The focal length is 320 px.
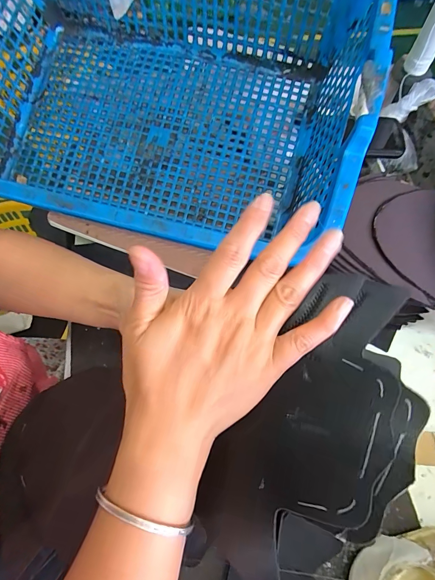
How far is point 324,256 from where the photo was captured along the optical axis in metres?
0.196

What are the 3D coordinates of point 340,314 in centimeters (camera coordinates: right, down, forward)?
(7.0, 1.7, 18.5)

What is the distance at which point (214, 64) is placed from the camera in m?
0.508

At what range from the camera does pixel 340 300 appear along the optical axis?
0.187 metres

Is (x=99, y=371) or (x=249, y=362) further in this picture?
(x=99, y=371)

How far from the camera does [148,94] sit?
1.626ft

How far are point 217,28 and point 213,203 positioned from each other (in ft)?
0.806

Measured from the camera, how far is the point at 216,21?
476 millimetres

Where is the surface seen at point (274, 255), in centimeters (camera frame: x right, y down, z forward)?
(3.4, -1.8, 19.3)

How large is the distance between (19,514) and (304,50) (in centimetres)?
62.5

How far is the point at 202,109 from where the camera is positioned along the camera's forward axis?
0.485 meters

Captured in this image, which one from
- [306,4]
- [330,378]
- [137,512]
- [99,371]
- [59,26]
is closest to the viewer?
[137,512]

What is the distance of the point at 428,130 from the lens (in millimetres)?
523

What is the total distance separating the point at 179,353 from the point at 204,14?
19.47 inches

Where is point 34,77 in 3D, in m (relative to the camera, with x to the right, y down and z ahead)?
(-0.271, -0.308, 0.511)

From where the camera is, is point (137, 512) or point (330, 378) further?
point (330, 378)

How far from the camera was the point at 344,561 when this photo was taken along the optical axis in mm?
288

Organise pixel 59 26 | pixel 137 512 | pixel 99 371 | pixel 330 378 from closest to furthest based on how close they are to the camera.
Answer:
pixel 137 512 → pixel 330 378 → pixel 99 371 → pixel 59 26

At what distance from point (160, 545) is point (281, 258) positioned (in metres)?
0.188

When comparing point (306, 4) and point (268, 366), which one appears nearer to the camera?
point (268, 366)

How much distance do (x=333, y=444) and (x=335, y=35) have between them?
1.627 feet

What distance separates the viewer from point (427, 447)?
354 millimetres

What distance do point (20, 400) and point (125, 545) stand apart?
198 millimetres
